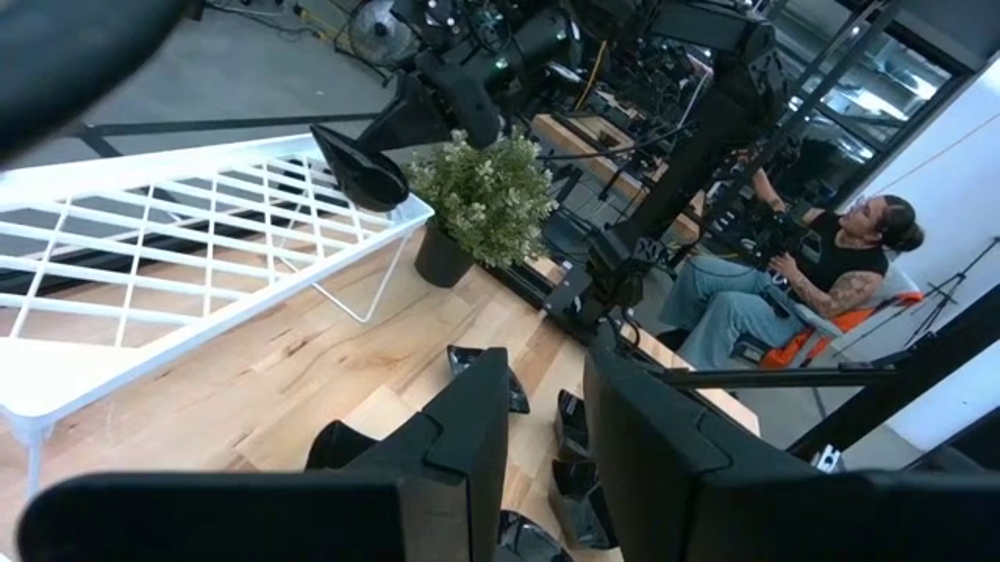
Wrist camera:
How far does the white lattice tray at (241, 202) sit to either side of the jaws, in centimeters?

Maybe 20.5 centimeters to the left.

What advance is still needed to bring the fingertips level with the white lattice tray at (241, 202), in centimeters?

27.5 centimeters.

